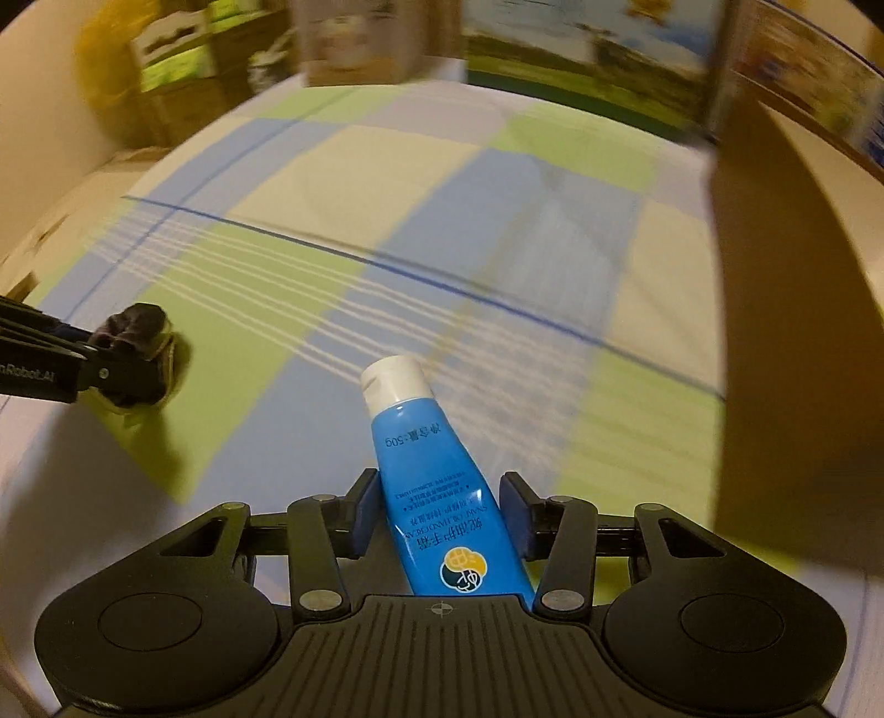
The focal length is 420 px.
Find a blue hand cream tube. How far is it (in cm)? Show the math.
Pixel: (443, 515)
Opposite edges: (387, 512), (480, 473)
Span in pixels = √((480 - 387)² + (512 - 473)²) = 101 px
Actual span ≈ 3.2 cm
Distance from the camera = focal length × actual span / span in pixels = 420 × 3.2 / 101 = 13.3 cm
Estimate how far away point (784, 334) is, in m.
0.134
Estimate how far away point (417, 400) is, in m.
0.149
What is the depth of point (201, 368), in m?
0.198
